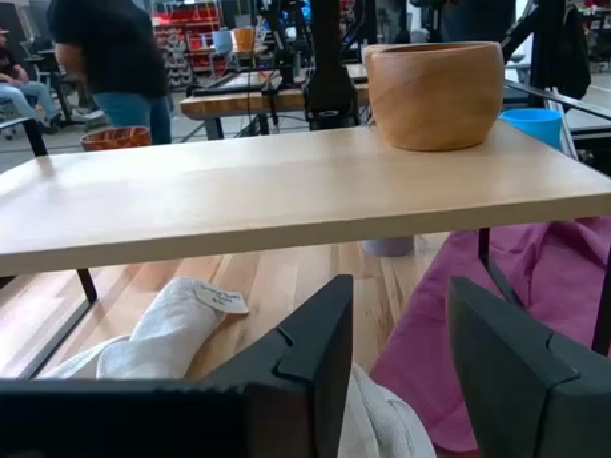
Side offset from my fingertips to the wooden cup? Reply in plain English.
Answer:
The left/right displacement of the wooden cup relative to the tool tip is 3.1 centimeters right.
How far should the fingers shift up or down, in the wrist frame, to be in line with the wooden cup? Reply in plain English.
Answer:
To line the gripper up with the wooden cup in its own frame, it must move 3.9 centimeters up.
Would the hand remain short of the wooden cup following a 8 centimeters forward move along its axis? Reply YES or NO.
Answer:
YES
